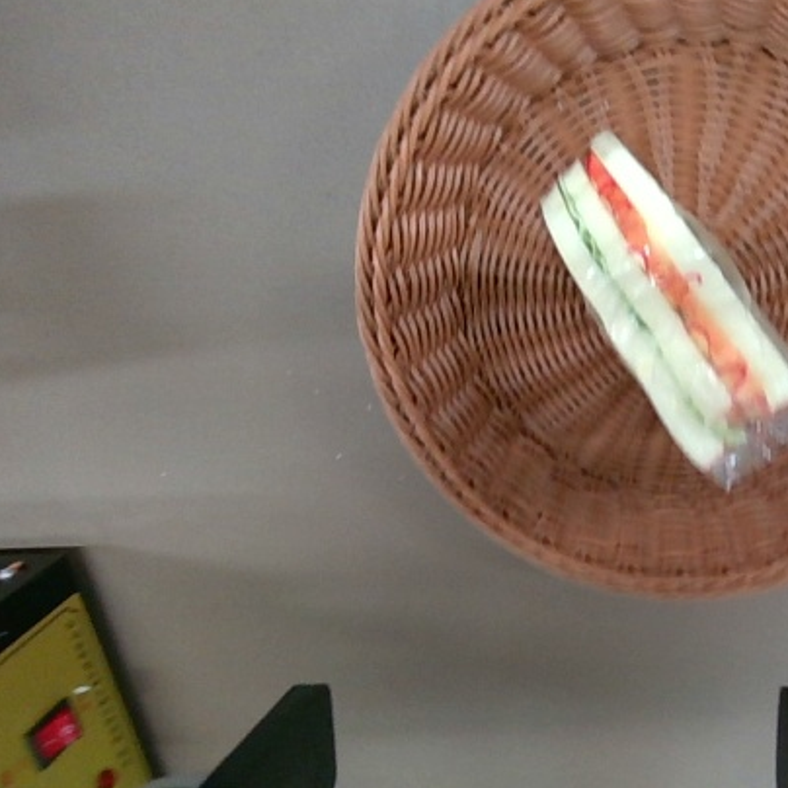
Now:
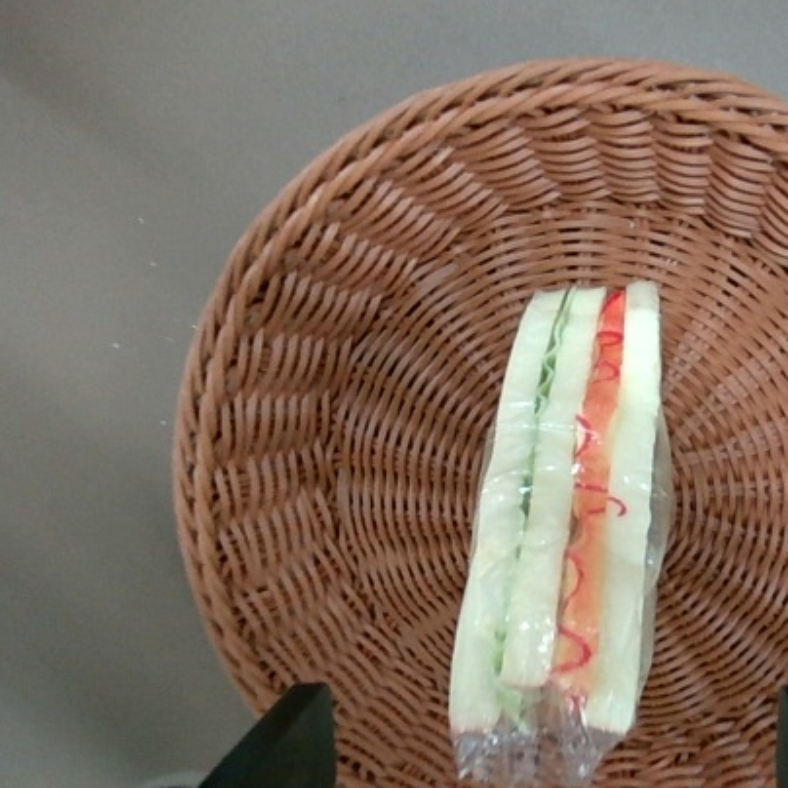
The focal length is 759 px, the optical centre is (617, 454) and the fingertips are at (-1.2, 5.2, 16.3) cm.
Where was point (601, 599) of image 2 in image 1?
[726, 334]
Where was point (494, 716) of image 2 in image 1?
[720, 443]
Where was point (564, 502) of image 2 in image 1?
[662, 302]
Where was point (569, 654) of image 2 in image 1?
[733, 377]
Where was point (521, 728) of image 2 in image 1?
[741, 436]
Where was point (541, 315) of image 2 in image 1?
[555, 212]
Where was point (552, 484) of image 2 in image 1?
[647, 299]
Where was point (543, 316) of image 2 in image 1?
[557, 212]
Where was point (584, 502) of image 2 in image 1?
[673, 293]
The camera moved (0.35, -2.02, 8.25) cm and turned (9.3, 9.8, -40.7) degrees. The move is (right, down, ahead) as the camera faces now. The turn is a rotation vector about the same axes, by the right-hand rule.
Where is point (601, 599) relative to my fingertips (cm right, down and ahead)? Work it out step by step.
Match in image 1: (726, 334)
Lens distortion: small
With the camera's turn undone = (726, 334) rotated by (-9.3, -9.8, 40.7) degrees = (614, 503)
Disparity in y = 503 − 599 = -96 px
Pixels from centre = 503 − 454 = 49 px
Depth = (focal length × move down − pixels from centre × move ahead) / disparity = (759 × (-2.02) − 49 × 8.25) / (-96) = (-1533.18 − 404.25) / (-96) = -1937.43 / (-96) = 20.2 cm
Right of the camera = (x − centre x) × depth / focal length = (601 − 617) × 20.2 / 759 = -0.4 cm
Down from the camera = (y − centre y) × depth / focal length = (599 − 454) × 20.2 / 759 = 3.9 cm
Offset = (right, down, depth) − fingertips = (-0.4, 3.9, 20.2) − (-1.2, 5.2, 16.3) = (0.8, -1.3, 3.9) cm
Would closing now pinch that exact spot? no
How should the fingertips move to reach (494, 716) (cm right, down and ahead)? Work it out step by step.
Match in image 1: (720, 443)
Lens distortion: small
With the camera's turn undone = (720, 443) rotated by (-9.3, -9.8, 40.7) degrees = (540, 583)
Disparity in y = 583 − 716 = -133 px
Pixels from centre = 583 − 454 = 129 px
Depth = (focal length × move down − pixels from centre × move ahead) / disparity = (759 × (-2.02) − 129 × 8.25) / (-133) = (-1533.18 − 1064.25) / (-133) = -2597.43 / (-133) = 19.5 cm
Right of the camera = (x − centre x) × depth / focal length = (494 − 617) × 19.5 / 759 = -3.2 cm
Down from the camera = (y − centre y) × depth / focal length = (716 − 454) × 19.5 / 759 = 6.7 cm
Offset = (right, down, depth) − fingertips = (-3.2, 6.7, 19.5) − (-1.2, 5.2, 16.3) = (-2.0, 1.5, 3.2) cm
Would closing now pinch that exact spot? no
